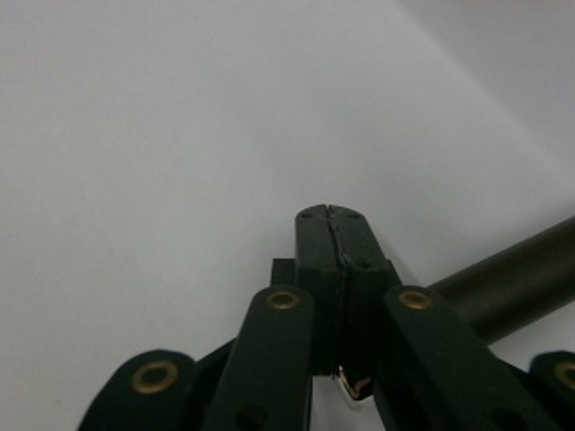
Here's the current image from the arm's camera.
Which has the larger depth value, the point at (482,88) or the point at (56,383)? Answer: In this photo, of the point at (482,88) and the point at (56,383), the more distant one is the point at (482,88).
I want to know how far the point at (8,153) is from the camera. Answer: The camera depth at the point at (8,153) is 130 millimetres.
How far is the point at (36,83) from me, looking through this camera? Answer: The distance between the camera and the point at (36,83) comes out to 139 millimetres.
Straight-line distance, the point at (56,383) to the point at (8,153)? Answer: The point at (56,383) and the point at (8,153) are 77 millimetres apart.
How far from the camera would you say the point at (146,119) is? Answer: The camera depth at the point at (146,119) is 132 millimetres.
